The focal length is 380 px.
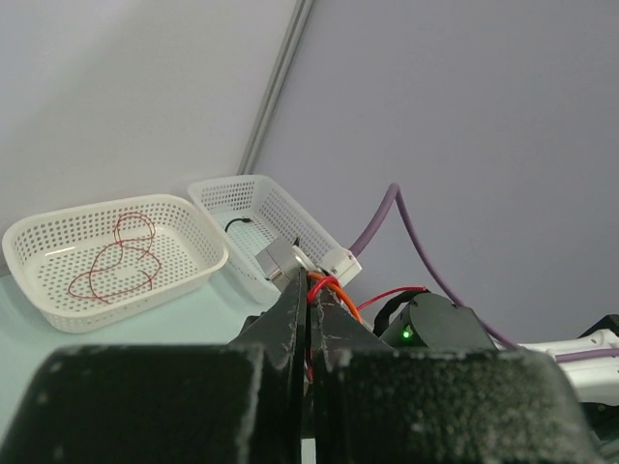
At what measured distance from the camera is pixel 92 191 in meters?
0.718

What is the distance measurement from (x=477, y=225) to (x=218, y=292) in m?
0.552

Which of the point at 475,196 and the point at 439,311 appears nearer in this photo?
the point at 439,311

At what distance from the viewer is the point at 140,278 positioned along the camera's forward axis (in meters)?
0.747

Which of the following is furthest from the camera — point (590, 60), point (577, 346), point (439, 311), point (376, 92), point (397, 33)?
point (376, 92)

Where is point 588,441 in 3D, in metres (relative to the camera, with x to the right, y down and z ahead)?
(0.022, 0.016, 0.030)

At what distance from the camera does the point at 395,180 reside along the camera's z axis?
82.8 centimetres

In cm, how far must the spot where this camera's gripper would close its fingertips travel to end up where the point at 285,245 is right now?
10.0

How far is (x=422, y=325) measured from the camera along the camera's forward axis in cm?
23.4

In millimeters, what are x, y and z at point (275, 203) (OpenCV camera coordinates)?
(-101, -84, 1019)

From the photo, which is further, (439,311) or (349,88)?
(349,88)

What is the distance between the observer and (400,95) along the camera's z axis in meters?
0.764

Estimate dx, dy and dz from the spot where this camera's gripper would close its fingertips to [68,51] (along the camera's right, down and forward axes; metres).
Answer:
(-0.344, -0.276, 0.379)

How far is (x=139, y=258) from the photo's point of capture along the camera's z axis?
0.783 metres

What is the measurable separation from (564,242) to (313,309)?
0.732 meters

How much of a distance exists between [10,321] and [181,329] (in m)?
0.263

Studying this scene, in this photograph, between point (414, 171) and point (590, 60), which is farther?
point (414, 171)

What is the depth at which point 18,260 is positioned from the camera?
0.616 m

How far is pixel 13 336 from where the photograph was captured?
580 mm

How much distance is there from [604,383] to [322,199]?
2.265 feet

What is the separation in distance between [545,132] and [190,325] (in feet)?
2.385

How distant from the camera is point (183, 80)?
2.337ft

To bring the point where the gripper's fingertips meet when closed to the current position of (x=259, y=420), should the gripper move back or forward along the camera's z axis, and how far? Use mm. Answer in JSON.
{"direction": "back", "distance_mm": 108}

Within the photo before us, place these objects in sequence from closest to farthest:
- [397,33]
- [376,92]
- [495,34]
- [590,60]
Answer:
[590,60] < [495,34] < [397,33] < [376,92]

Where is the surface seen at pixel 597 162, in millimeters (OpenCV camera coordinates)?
(466, -118, 613)

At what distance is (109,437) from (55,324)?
0.697m

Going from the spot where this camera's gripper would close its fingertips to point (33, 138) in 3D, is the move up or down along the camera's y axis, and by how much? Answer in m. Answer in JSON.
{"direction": "up", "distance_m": 0.164}
